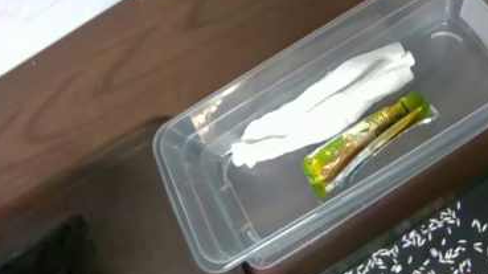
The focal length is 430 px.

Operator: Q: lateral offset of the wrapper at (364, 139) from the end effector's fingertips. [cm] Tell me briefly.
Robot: Approximately 5.8 cm to the right.
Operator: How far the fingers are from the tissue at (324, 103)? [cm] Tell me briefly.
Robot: The tissue at (324, 103) is 32.3 cm away.
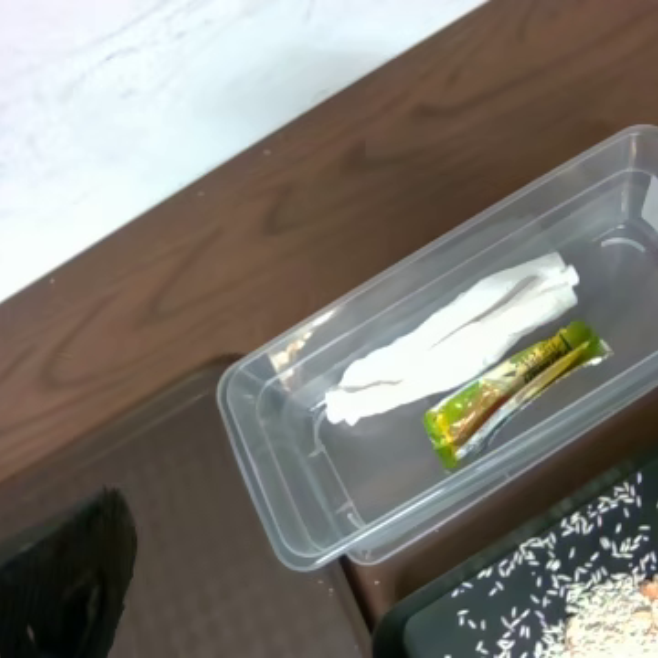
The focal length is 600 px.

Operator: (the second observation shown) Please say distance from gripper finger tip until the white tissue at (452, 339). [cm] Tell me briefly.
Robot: It's 32.3 cm.
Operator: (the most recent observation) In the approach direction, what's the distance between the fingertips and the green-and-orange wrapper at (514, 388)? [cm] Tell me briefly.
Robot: About 27.5 cm, forward only.
